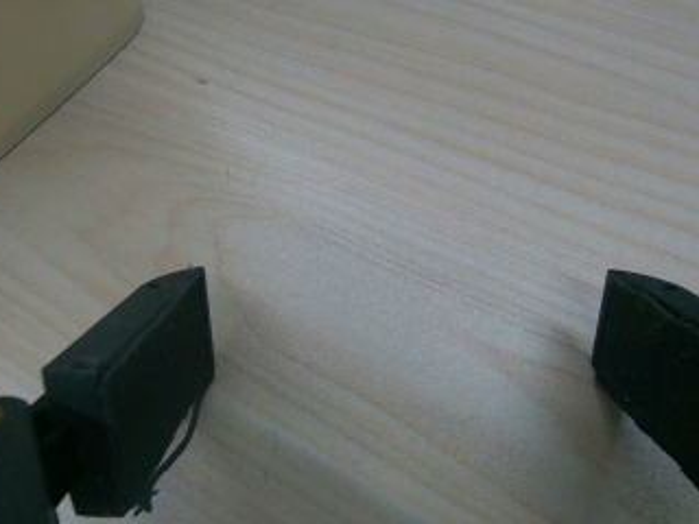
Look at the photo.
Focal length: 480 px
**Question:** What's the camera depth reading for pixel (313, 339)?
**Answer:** Approximately 11.1 cm

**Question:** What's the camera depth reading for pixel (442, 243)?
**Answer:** Approximately 12.1 cm

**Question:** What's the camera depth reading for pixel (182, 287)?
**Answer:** Approximately 8.1 cm

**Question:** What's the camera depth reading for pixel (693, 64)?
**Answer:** Approximately 14.8 cm

